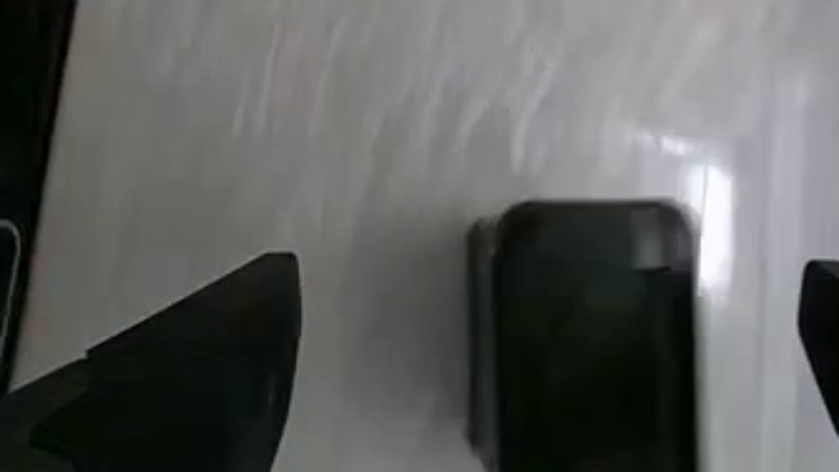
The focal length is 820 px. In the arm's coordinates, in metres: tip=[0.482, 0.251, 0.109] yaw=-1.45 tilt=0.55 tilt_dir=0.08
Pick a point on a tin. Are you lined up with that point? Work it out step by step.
Tin: at (589, 392)
Where the gripper would land: (543, 290)
Error right in the image ≈ 0.007 m
Error up in the image ≈ -0.015 m
Image right, in the arm's axes = (cos(yaw), sin(yaw)) = (cos(-1.45), sin(-1.45)) = (0.121, -0.993)
Image up, in the arm's axes = (-sin(yaw), cos(yaw)) = (0.993, 0.121)
Move = error right × image right + error up × image up = 0.007 × (0.121, -0.993) + (-0.015) × (0.993, 0.121) = (-0.014, -0.009) m
Goal = tip + move = (0.482, 0.251) + (-0.014, -0.009) = (0.468, 0.242) m
Length of the move = √((-0.014)² + (-0.009)²) = 0.017 m
Lined up (within 0.02 m)? 0.017 < 0.02, so yes
